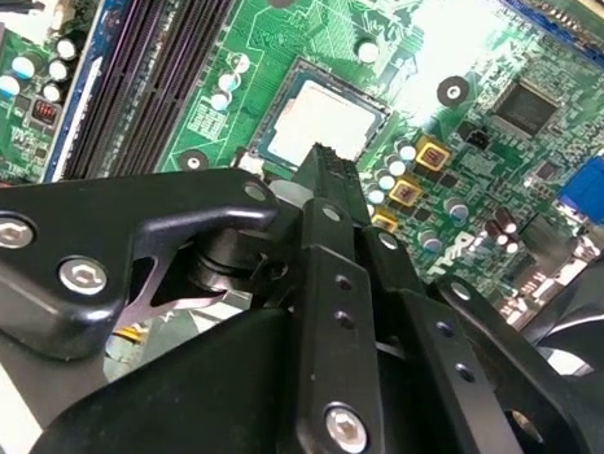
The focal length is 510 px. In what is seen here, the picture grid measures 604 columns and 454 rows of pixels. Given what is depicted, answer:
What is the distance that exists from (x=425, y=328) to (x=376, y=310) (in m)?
0.016

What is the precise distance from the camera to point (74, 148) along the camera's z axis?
196mm

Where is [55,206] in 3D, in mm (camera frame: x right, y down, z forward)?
(-39, -3, 79)

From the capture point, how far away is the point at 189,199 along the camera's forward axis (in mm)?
99

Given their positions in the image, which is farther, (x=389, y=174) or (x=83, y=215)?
(x=389, y=174)

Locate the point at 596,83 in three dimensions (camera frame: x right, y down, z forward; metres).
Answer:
(0.113, -0.055, 0.197)

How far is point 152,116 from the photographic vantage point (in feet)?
0.634

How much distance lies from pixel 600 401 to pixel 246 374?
132 millimetres

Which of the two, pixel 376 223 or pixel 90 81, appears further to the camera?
pixel 376 223

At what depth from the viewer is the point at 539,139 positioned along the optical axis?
0.209 metres

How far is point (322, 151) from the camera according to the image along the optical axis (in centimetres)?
16.5

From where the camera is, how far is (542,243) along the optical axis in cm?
21.9

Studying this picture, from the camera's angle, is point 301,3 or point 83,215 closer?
point 83,215

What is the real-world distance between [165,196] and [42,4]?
0.103 metres

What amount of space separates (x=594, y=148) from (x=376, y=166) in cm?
9.0

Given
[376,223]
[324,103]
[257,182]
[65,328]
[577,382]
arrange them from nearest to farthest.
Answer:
[65,328] → [257,182] → [577,382] → [324,103] → [376,223]

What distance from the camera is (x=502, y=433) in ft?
0.253

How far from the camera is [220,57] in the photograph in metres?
0.188

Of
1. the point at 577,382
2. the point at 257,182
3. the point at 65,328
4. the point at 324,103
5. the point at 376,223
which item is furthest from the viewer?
the point at 376,223

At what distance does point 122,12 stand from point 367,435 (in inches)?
6.30

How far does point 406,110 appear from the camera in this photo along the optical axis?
0.660 feet

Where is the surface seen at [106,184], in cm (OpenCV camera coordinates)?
(-3.5, -0.8, 9.1)

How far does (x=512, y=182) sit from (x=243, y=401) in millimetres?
184
